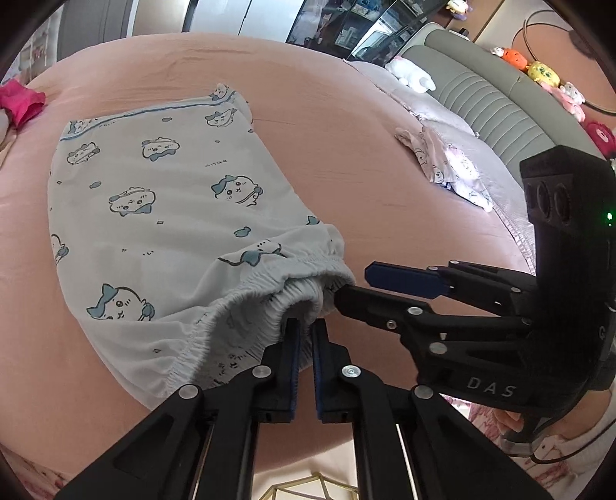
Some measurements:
Camera distance of the point at [359, 304] in mm? Answer in a sentence.

The point at [359, 304] appears at a camera distance of 125 mm.

is the point at [302, 111] behind the point at [375, 277] depth-wise

yes

Judge whether the point at [275, 404] lies more than 100 mm away from the camera.

no

How much distance separates the camera from the point at [270, 215] in mm? Answer in a sentence.

The estimated depth of the point at [270, 215] from the camera is 181 mm.

